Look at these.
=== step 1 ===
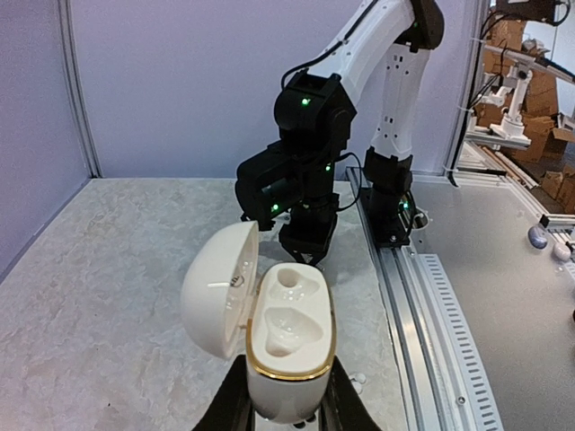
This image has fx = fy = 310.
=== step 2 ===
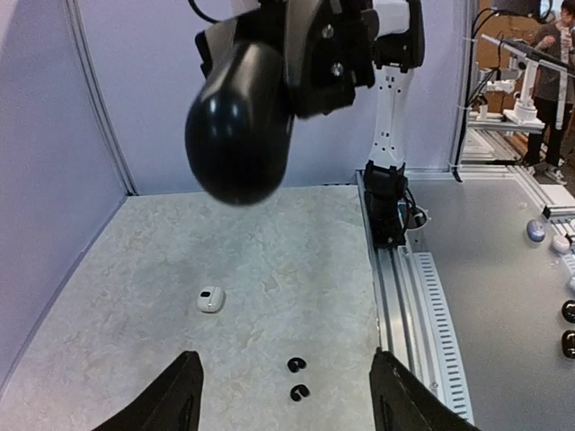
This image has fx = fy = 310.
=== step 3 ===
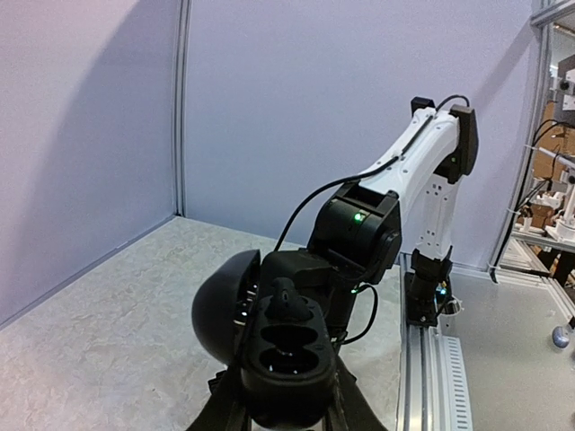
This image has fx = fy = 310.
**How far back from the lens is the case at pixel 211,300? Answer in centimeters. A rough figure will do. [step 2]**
52 centimetres.

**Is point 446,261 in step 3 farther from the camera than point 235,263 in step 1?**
Yes.

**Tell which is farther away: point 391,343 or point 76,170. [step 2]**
Point 76,170.

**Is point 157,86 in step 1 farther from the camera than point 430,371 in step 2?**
Yes.

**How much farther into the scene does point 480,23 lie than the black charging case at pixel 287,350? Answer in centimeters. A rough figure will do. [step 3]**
49 centimetres.

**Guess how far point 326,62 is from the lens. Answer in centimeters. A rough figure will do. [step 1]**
32 centimetres.

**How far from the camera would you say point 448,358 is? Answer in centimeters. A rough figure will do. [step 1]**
34 centimetres.

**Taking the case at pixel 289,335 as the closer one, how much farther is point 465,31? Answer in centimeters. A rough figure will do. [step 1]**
49 centimetres.

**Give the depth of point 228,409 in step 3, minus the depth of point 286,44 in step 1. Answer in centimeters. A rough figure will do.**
-55 centimetres.

